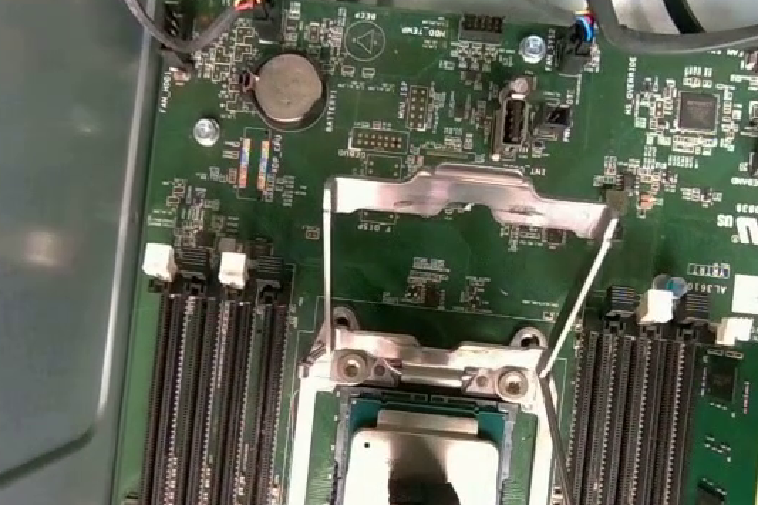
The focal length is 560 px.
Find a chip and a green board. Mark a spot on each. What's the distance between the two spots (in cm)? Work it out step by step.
Chip: at (698, 114), depth ≈ 16.7 cm
Green board: at (706, 224), depth ≈ 16.7 cm
Offset across the image ≈ 3.3 cm
Depth offset = 16.7 - 16.7 = 0.0 cm
Straight-line distance = sqrt(offset across the image^2 + depth offset^2) = sqrt(3.3^2 + 0.0^2) = 3.3 cm
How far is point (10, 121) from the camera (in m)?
0.111
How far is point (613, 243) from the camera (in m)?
0.167
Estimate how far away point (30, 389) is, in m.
0.127
